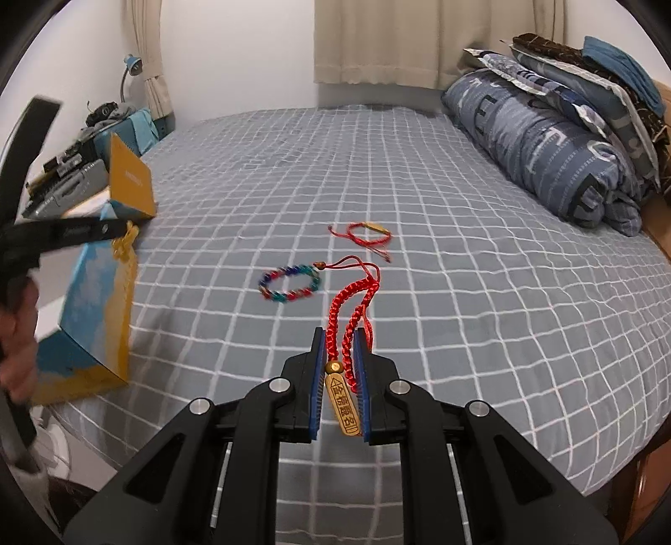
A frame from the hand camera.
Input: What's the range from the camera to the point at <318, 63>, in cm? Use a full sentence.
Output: The point at <318, 63> sits 82.1 centimetres from the camera.
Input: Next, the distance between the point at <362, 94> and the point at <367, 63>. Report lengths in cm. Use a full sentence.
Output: The vector from the point at <362, 94> to the point at <367, 63> has a length of 19.4 centimetres.
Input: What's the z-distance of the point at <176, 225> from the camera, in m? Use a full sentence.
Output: The z-distance from the camera to the point at <176, 225> is 0.419 metres.
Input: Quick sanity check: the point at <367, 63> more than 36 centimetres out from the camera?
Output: Yes.
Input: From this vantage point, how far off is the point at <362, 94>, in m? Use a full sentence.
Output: The camera is separated from the point at <362, 94> by 0.995 metres.
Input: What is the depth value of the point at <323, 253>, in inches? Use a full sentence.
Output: The depth of the point at <323, 253> is 13.6 inches.
